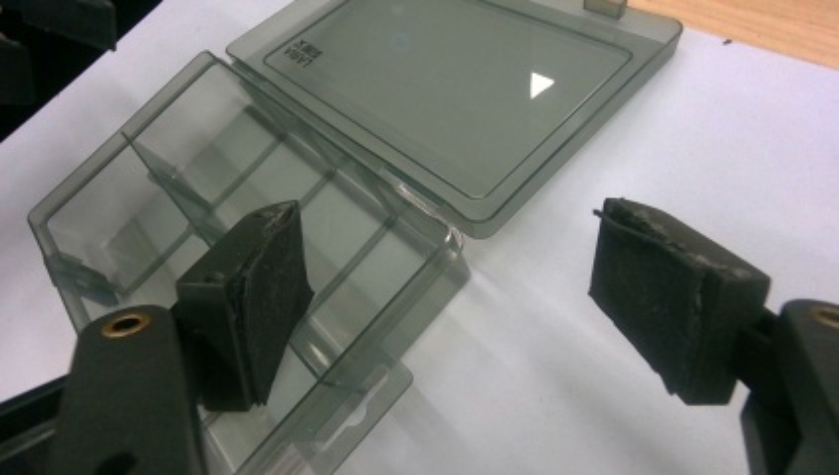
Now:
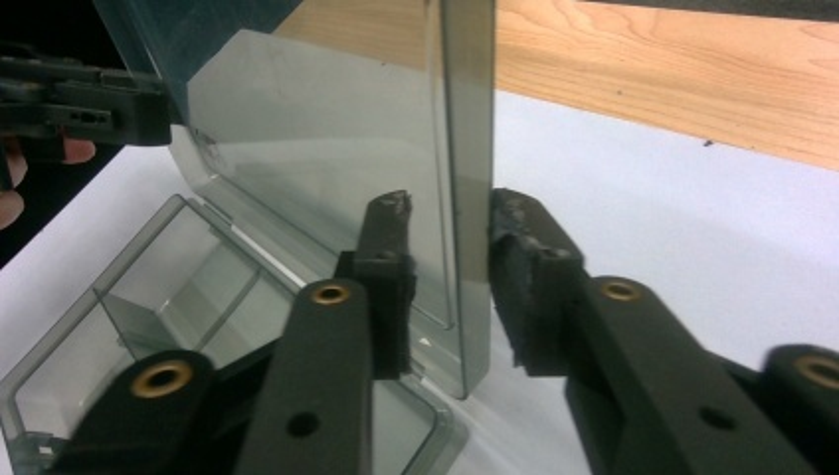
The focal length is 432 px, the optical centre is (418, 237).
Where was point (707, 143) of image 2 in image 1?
[726, 42]
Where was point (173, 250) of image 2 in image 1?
[198, 108]
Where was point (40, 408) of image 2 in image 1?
[69, 240]
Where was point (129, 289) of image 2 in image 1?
[155, 140]
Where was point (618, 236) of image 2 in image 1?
[630, 119]
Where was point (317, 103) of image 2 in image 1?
out of view
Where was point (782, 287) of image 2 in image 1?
[774, 166]
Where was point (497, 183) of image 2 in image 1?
hidden
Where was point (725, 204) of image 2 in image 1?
[735, 95]
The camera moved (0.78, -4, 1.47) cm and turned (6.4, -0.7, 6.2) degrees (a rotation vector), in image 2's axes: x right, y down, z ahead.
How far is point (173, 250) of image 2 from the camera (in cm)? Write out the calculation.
In image 1: (198, 108)
Lens distortion: small
Corrected for the turn = (198, 108) rotated by (-6.4, 0.7, -6.2) degrees = (200, 183)
Disparity in y = 183 - 250 = -67 px
Pixels from centre = 183 - 237 = -54 px
Depth = (focal length * move down - pixels from centre * move ahead) / disparity = (432 * (-4) - (-54) * 1.47) / (-67) = (-1728 - (-79.38)) / (-67) = -1648.62 / (-67) = 24.6 cm
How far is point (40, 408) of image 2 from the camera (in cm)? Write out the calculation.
In image 1: (69, 240)
Lens distortion: small
Corrected for the turn = (69, 240) rotated by (-6.4, 0.7, -6.2) degrees = (79, 326)
Disparity in y = 326 - 408 = -82 px
Pixels from centre = 326 - 237 = 89 px
Depth = (focal length * move down - pixels from centre * move ahead) / disparity = (432 * (-4) - 89 * 1.47) / (-82) = (-1728 - 130.83) / (-82) = -1858.83 / (-82) = 22.7 cm
